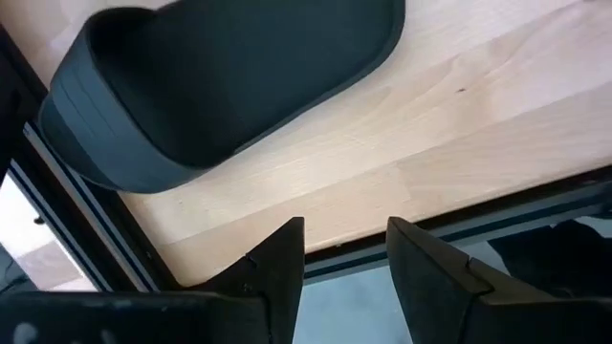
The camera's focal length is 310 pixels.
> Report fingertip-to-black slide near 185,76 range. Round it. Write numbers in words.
Thirteen centimetres.
